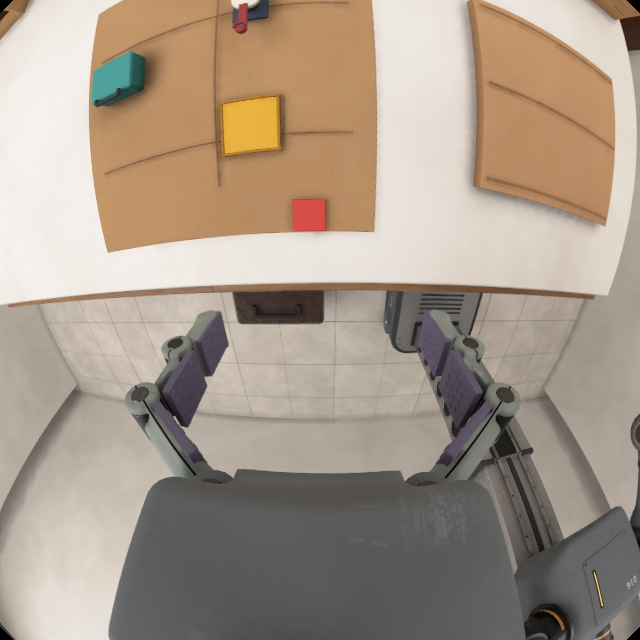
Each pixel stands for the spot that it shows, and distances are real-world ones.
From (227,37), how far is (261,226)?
36.3 cm

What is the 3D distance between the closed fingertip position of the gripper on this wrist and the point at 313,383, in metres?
1.575

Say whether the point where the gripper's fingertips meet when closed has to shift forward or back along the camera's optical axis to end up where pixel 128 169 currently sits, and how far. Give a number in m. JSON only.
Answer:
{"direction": "forward", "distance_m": 0.217}

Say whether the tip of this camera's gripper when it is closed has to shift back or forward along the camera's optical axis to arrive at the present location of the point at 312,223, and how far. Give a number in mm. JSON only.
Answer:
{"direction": "forward", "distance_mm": 280}

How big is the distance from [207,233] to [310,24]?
16.41 inches

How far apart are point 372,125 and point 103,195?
529 mm

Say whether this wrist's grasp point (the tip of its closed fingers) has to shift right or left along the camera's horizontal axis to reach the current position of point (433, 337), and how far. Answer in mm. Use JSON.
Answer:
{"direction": "right", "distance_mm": 53}

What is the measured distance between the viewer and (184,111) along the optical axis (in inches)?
12.34

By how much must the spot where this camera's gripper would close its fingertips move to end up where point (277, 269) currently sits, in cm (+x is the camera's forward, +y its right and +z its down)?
(33.7, -7.9, -9.6)

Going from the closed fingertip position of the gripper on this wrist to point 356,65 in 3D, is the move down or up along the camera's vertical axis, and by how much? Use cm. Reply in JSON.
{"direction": "up", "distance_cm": 40.2}

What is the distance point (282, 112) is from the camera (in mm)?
328

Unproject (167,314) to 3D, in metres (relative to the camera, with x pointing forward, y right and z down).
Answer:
(1.409, -0.904, -0.033)

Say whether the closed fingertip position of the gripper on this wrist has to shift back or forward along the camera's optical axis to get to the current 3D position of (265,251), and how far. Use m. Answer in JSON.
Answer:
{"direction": "forward", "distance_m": 0.318}

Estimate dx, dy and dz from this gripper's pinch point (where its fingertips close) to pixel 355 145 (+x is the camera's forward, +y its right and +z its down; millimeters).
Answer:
(217, 54, -278)

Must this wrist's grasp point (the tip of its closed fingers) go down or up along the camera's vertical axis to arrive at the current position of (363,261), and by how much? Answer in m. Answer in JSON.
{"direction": "up", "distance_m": 0.108}

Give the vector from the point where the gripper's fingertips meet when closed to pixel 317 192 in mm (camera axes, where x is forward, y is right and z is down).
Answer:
(260, -6, -210)

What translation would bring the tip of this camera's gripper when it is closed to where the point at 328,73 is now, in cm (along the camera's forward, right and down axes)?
(15.0, 1.2, -38.7)

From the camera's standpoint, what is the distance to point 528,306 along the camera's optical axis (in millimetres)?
1338

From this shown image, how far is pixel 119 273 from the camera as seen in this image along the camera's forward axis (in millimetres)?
475

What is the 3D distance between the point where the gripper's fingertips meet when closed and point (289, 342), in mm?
1371
